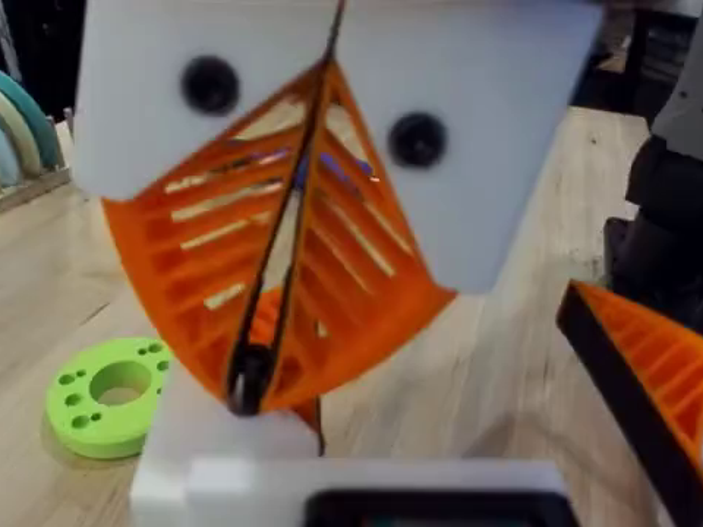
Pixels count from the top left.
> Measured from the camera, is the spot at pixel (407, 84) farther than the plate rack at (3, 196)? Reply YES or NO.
NO
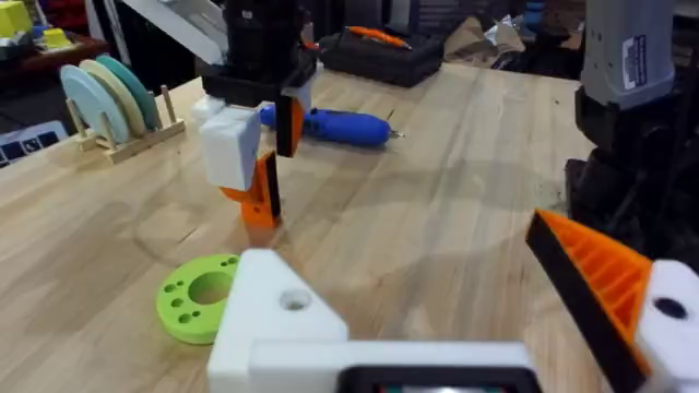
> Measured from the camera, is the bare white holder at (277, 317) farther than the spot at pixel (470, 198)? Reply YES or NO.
NO
